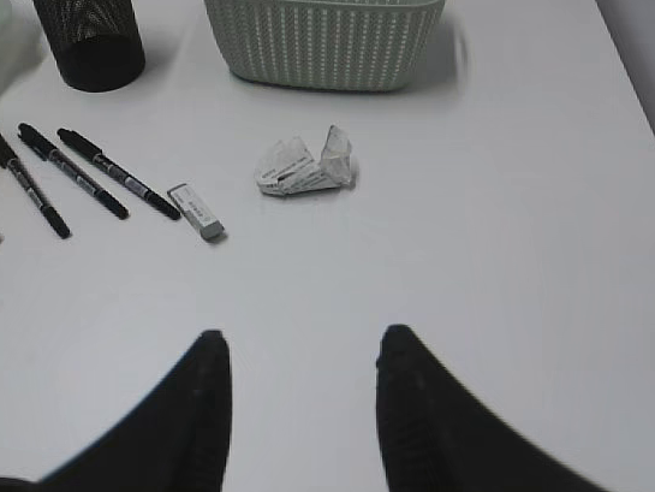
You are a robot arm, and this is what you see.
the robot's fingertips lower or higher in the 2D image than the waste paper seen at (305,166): lower
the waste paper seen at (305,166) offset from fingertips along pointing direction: 318 millimeters
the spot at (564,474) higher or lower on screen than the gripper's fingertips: lower
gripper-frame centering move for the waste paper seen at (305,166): right 4 millimeters and down 47 millimeters
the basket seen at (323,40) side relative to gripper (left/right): right
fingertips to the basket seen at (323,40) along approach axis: 387 millimeters
